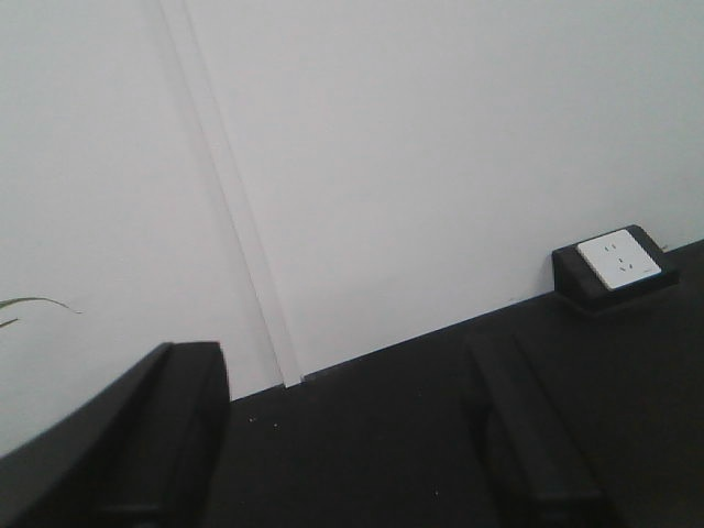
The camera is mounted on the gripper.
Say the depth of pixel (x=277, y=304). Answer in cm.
75 cm.
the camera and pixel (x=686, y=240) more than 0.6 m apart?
Yep.
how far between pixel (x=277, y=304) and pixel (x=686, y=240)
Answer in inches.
27 in.
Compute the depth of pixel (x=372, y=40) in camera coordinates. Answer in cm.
68 cm.
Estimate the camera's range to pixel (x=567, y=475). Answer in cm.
8 cm.
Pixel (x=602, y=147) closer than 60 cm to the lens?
Nope.
